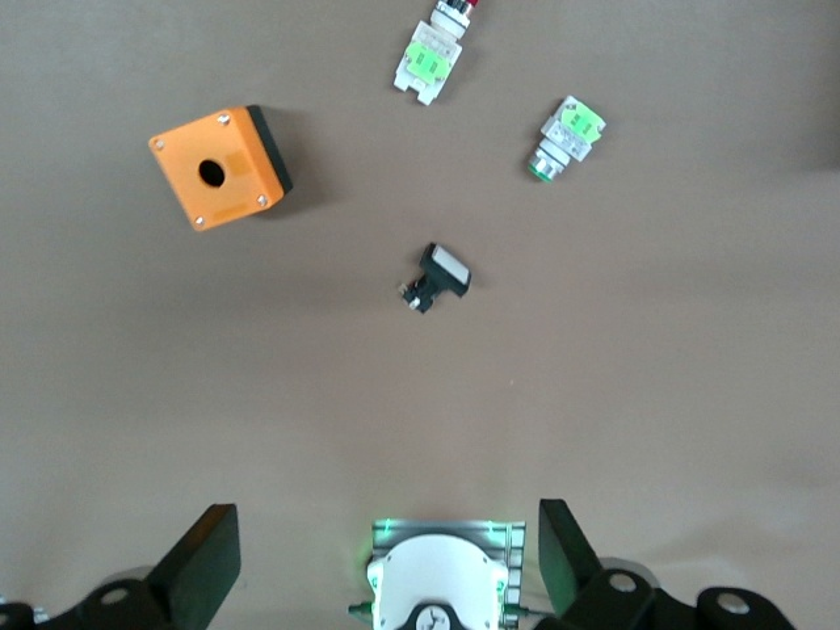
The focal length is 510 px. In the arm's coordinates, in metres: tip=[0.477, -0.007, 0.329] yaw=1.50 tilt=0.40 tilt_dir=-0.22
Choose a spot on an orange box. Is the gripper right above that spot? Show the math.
Orange box: pixel (219, 160)
Spot straight below the gripper: (434, 214)
Offset right in the picture ~ -0.161 m
Offset up in the picture ~ 0.062 m
Picture right, in the arm's axes = (cos(yaw), sin(yaw)) = (cos(1.50), sin(1.50)) = (0.071, 0.997)
Picture up, in the arm's axes = (-sin(yaw), cos(yaw)) = (-0.997, 0.071)
Move = offset right * picture right + offset up * picture up = -0.161 * (0.071, 0.997) + 0.062 * (-0.997, 0.071) = (-0.073, -0.156) m
New position = tip + move = (0.477, -0.007) + (-0.073, -0.156) = (0.404, -0.163) m
Length of the move = sqrt((-0.073)**2 + (-0.156)**2) = 0.172 m
Lined up (within 0.02 m)? 0.172 >= 0.02, so no
